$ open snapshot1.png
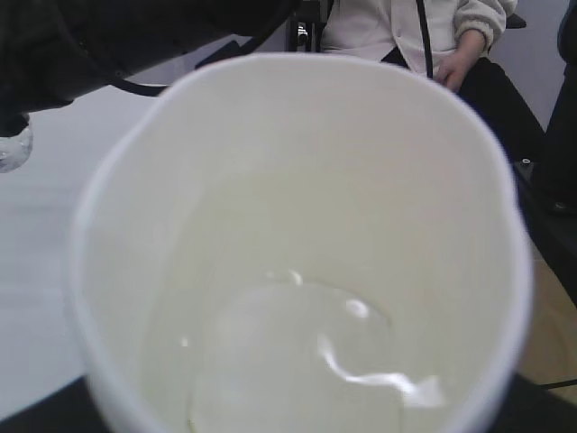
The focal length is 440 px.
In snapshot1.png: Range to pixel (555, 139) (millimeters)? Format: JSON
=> {"value_mm": 385}
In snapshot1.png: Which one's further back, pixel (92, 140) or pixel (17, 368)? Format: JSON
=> {"value": "pixel (92, 140)"}
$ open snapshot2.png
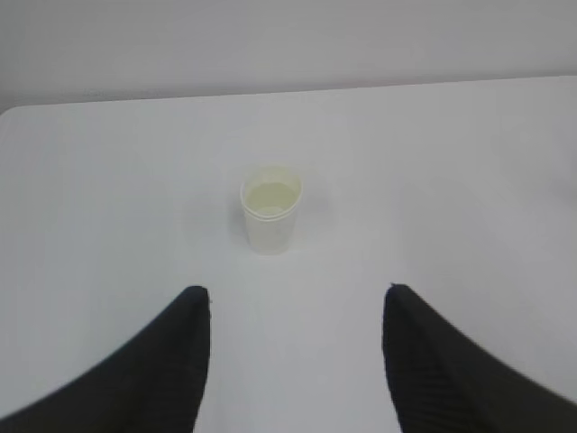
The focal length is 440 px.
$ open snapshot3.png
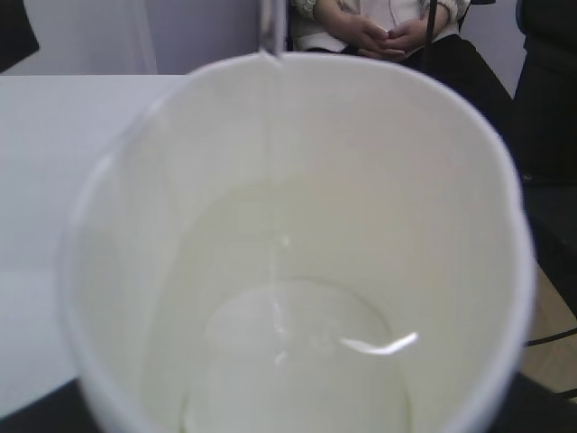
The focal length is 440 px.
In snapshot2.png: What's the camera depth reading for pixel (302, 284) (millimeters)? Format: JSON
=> {"value_mm": 502}
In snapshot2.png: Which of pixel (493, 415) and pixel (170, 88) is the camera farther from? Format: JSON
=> {"value": "pixel (170, 88)"}
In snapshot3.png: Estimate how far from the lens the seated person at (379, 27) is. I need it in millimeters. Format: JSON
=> {"value_mm": 1080}
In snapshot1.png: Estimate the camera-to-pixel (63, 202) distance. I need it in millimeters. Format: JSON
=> {"value_mm": 417}
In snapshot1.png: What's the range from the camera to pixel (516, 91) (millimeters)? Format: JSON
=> {"value_mm": 1304}
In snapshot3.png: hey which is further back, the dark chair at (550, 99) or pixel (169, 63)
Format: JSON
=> {"value": "pixel (169, 63)"}
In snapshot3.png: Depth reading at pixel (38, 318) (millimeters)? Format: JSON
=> {"value_mm": 298}
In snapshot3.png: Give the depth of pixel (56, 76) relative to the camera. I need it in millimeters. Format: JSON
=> {"value_mm": 646}
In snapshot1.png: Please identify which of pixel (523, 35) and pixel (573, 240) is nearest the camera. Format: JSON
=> {"value": "pixel (573, 240)"}
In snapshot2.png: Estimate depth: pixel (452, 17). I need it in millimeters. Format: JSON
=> {"value_mm": 700}
